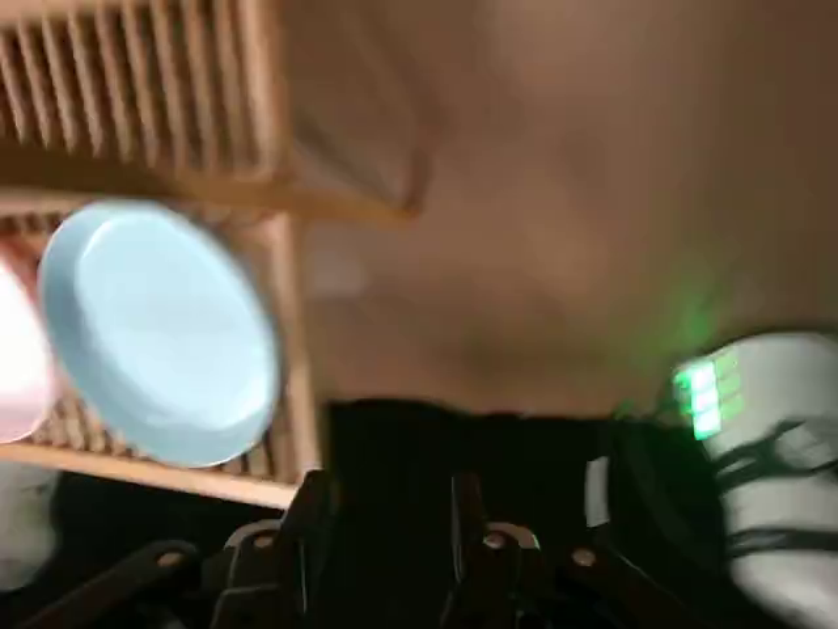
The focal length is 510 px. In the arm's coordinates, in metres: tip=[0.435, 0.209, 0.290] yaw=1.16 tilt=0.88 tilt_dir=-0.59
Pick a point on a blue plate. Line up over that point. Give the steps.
Blue plate: pixel (164, 340)
Spot straight below the gripper: (504, 16)
Gap right in the image ~ -0.201 m
Gap up in the image ~ -0.145 m
Image right, in the arm's axes = (cos(yaw), sin(yaw)) = (cos(1.16), sin(1.16)) = (0.399, 0.917)
Image up, in the arm's axes = (-sin(yaw), cos(yaw)) = (-0.917, 0.399)
Move = gap right * image right + gap up * image up = -0.201 * (0.399, 0.917) + (-0.145) * (-0.917, 0.399) = (0.053, -0.242) m
Goal = tip + move = (0.435, 0.209) + (0.053, -0.242) = (0.488, -0.033) m
Distance to move = sqrt(0.053**2 + (-0.242)**2) = 0.248 m
Lined up already (within 0.02 m)? 0.248 >= 0.02, so no
